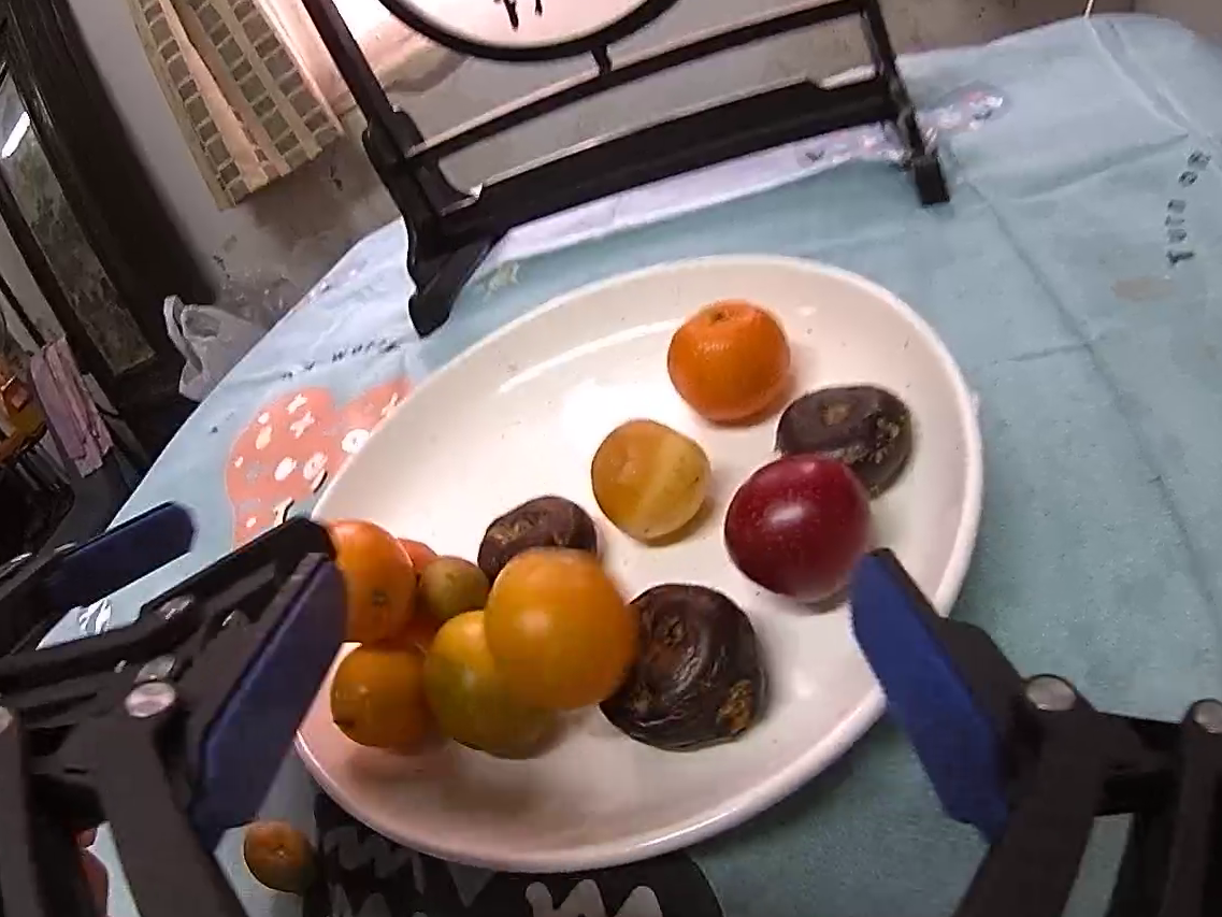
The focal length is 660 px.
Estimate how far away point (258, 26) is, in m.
0.94
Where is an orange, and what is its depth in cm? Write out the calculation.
Pixel: (729, 357)
Edges: (681, 397), (781, 325)
Span in pixels = sqrt((781 - 681)**2 + (397 - 325)**2) = 123 px
Physical span ~ 4.4 cm
Distance = focal length * physical span / span in pixels = 660 * 4.4 / 123 = 23.6 cm
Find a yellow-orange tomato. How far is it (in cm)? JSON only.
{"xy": [561, 633], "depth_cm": 13.9}
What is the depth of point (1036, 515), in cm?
16.4
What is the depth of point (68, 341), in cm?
146.2
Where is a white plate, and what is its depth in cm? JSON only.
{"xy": [507, 425], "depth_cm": 30.8}
